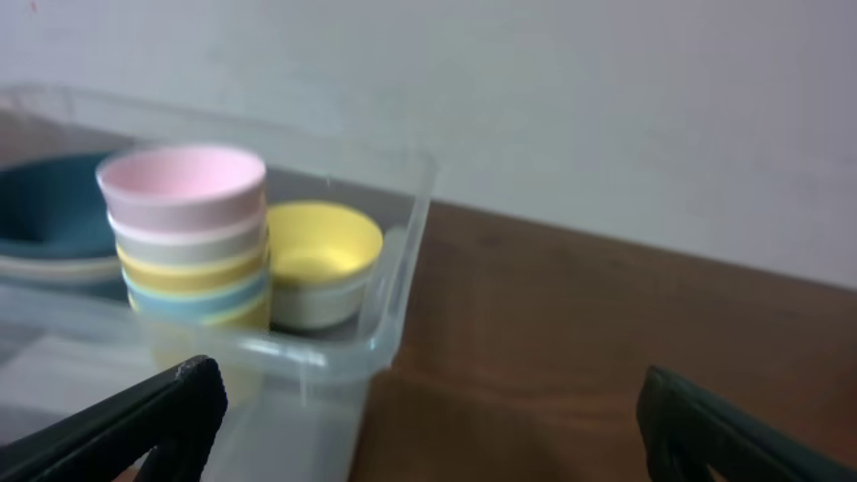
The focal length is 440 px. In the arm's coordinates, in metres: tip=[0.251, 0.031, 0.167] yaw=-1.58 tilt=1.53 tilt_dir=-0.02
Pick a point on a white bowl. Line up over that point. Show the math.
White bowl: at (158, 248)
Spot straight below the gripper: below the picture
Error right in the picture ≈ -0.118 m
Error up in the picture ≈ 0.102 m
Picture right, in the arm's axes = (cos(yaw), sin(yaw)) = (cos(-1.58), sin(-1.58)) = (-0.009, -1.000)
Picture up, in the arm's axes = (-sin(yaw), cos(yaw)) = (1.000, -0.009)
Move = error right × picture right + error up × picture up = -0.118 × (-0.009, -1.000) + 0.102 × (1.000, -0.009) = (0.103, 0.117) m
New position = tip + move = (0.251, 0.031) + (0.103, 0.117) = (0.354, 0.148) m
Distance to move = √(0.103² + 0.117²) = 0.156 m
Lined up before moving (within 0.02 m)? 0.156 ≥ 0.02, so no
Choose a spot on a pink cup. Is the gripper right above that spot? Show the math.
Pink cup: at (177, 188)
Spot straight below the gripper: below the picture
Error right in the picture ≈ -0.132 m
Error up in the picture ≈ 0.150 m
Picture right, in the arm's axes = (cos(yaw), sin(yaw)) = (cos(-1.58), sin(-1.58)) = (-0.009, -1.000)
Picture up, in the arm's axes = (-sin(yaw), cos(yaw)) = (1.000, -0.009)
Move = error right × picture right + error up × picture up = -0.132 × (-0.009, -1.000) + 0.150 × (1.000, -0.009) = (0.151, 0.131) m
New position = tip + move = (0.251, 0.031) + (0.151, 0.131) = (0.402, 0.162) m
Distance to move = √(0.151² + 0.131²) = 0.200 m
Lined up (within 0.02 m)? 0.200 ≥ 0.02, so no
